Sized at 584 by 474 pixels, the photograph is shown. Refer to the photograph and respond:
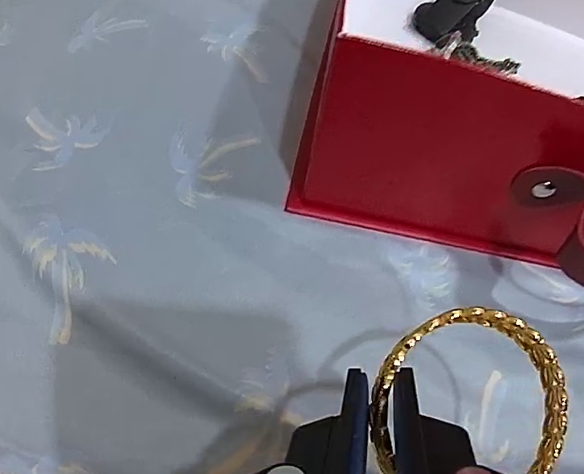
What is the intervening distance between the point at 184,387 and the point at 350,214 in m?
0.103

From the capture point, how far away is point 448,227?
0.708 ft

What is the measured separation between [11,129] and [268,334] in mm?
173

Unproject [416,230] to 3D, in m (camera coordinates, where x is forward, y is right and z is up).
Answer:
(0.218, 0.056, 0.003)

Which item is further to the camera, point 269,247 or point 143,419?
point 269,247

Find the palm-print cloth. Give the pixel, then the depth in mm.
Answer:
[18, 214], 201 mm

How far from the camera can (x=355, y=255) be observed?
0.209m

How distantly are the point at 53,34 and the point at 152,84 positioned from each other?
93mm

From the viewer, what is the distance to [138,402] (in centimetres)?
16.6

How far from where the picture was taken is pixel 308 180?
0.679 ft

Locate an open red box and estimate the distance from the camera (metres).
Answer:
(542, 166), 0.171 metres

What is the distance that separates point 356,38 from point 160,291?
11.8 cm

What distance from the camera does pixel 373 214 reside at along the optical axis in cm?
21.9

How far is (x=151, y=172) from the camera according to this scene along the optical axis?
22.2 centimetres

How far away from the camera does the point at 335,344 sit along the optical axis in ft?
0.613

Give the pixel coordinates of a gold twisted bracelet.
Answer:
(548, 367)

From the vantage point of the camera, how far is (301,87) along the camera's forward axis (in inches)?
10.44

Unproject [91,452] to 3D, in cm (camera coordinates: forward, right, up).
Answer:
(15.4, -7.4, -7.4)

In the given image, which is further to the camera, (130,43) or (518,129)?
(130,43)

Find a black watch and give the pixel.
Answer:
[457,5]

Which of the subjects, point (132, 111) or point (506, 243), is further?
point (132, 111)
